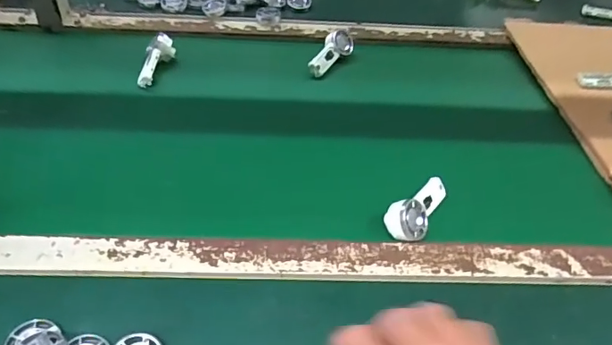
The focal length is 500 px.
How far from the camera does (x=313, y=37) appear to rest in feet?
2.500

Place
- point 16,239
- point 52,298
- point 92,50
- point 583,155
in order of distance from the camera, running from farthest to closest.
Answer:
point 92,50 → point 583,155 → point 16,239 → point 52,298

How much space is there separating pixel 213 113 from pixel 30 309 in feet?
1.177

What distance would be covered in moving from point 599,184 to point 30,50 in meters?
0.753

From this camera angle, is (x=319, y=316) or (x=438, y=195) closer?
(x=319, y=316)

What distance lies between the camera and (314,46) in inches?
29.33

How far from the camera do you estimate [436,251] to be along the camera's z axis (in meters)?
0.473

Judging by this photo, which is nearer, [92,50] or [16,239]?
[16,239]

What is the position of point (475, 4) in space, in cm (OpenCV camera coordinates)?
(31.0, -30.7, 91.6)

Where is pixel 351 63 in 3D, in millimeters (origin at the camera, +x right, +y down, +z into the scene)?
(67, -159, 725)

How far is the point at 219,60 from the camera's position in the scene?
715mm

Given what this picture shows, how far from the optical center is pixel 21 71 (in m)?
0.661

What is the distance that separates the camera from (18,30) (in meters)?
0.739

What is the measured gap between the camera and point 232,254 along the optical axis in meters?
0.461

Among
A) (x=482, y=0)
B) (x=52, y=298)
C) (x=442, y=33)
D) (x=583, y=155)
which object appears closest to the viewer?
(x=52, y=298)

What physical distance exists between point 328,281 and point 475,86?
15.71 inches

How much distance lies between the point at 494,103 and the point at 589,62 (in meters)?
0.159

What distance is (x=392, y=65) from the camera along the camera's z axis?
72.9cm

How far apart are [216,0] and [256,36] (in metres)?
0.100

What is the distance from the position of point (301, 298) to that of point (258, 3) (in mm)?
535

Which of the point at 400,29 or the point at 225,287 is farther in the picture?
the point at 400,29

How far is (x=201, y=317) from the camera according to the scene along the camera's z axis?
0.420m

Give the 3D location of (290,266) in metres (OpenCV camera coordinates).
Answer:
(-0.014, 0.086, 0.455)
